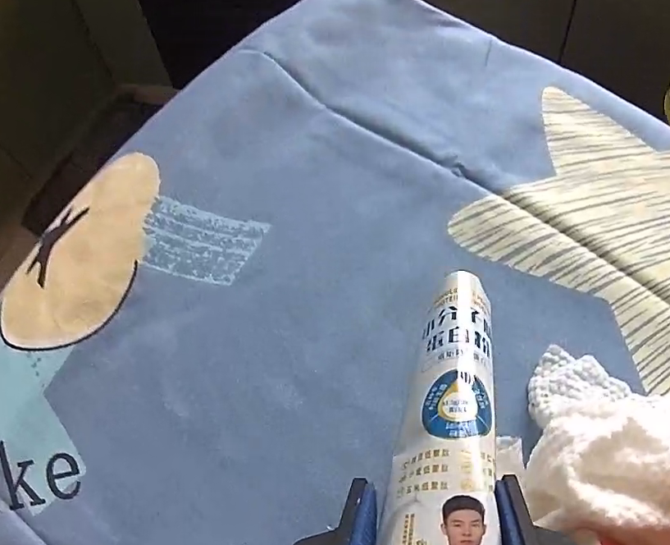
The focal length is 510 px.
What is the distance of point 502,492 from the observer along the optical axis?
95 mm

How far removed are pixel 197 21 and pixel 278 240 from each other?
1.101m

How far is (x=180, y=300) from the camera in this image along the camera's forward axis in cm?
23.3

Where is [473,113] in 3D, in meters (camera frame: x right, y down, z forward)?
(0.076, -0.095, 0.277)

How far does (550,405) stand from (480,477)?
10.2 cm

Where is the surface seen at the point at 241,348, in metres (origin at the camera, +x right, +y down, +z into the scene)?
(-0.041, 0.032, 0.218)

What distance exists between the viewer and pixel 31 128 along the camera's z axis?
4.081 feet

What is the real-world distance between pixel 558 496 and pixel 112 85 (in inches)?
67.97

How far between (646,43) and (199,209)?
0.762 metres

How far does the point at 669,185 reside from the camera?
0.240m

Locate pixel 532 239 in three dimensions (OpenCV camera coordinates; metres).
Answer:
(0.092, -0.018, 0.227)

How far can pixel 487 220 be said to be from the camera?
236 mm

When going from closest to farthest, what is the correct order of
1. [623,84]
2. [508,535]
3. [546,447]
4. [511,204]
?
[508,535] < [546,447] < [511,204] < [623,84]

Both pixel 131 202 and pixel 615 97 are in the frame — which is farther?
pixel 615 97

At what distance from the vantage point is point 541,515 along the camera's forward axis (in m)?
0.121

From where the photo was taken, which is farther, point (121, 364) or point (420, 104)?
point (420, 104)

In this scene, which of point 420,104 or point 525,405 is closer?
point 525,405

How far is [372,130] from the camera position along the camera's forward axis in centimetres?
27.5

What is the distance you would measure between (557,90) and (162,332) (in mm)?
264

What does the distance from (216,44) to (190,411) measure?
117.0 cm

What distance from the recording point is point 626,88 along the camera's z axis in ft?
2.421

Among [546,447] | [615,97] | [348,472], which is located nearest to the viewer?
[546,447]

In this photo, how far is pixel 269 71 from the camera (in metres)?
0.290
